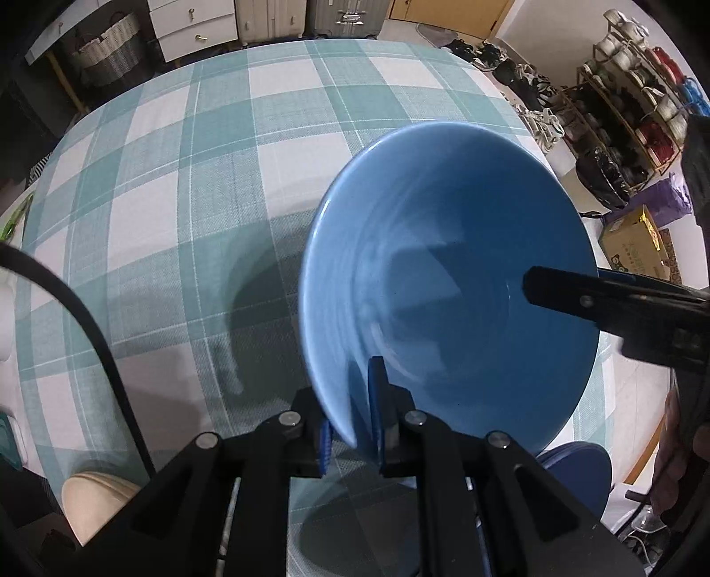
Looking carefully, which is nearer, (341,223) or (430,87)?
(341,223)

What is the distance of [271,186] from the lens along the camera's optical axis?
0.629 ft

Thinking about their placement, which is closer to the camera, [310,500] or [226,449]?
[226,449]

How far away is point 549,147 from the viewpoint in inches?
32.06

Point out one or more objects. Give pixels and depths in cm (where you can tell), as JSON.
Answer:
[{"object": "cardboard box", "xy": [639, 249]}, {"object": "shoe rack", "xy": [637, 93]}, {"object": "checked tablecloth", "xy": [178, 222], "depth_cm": 17.5}, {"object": "beige plate", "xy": [93, 493]}, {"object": "blue bowl", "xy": [444, 284], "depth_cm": 17.2}]

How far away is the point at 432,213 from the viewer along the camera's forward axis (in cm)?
15.4

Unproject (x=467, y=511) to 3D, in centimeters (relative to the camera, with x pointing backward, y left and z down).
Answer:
(-4.2, -2.5, 4.8)

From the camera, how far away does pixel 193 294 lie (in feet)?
0.55

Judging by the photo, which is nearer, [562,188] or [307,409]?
[307,409]

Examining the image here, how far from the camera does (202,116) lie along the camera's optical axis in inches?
7.81

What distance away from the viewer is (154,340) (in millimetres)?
155

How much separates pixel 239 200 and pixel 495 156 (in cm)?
17.5

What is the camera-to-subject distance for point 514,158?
11.3 centimetres

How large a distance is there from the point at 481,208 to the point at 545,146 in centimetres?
114.2

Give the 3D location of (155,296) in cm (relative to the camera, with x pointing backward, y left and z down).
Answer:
(-16.1, 14.4, 0.1)

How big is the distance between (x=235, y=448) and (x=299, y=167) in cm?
19.8

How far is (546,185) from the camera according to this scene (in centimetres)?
11.4

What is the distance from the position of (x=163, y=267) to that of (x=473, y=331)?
227 mm
